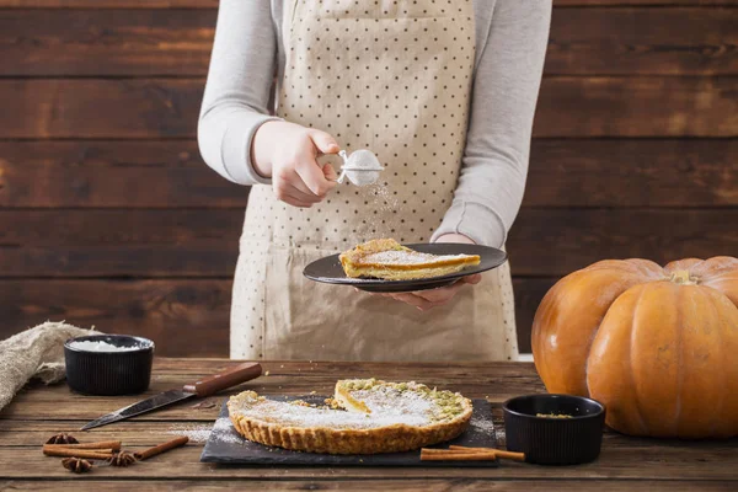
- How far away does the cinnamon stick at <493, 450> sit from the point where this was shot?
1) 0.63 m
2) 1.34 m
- 2) 1.34 m
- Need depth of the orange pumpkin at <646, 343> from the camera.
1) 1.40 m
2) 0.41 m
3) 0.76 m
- 1) 1.40 m
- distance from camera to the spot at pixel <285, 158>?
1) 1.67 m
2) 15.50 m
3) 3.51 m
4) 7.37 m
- 1) 1.67 m
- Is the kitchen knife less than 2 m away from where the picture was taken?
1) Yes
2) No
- 1) Yes
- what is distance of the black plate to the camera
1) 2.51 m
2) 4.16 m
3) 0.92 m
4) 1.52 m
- 4) 1.52 m
